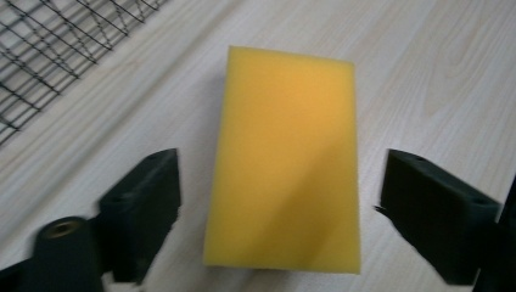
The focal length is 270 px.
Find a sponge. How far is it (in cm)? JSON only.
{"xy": [282, 159], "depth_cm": 12.0}
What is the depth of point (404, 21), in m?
0.201
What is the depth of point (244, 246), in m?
0.108
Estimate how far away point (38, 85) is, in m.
0.150
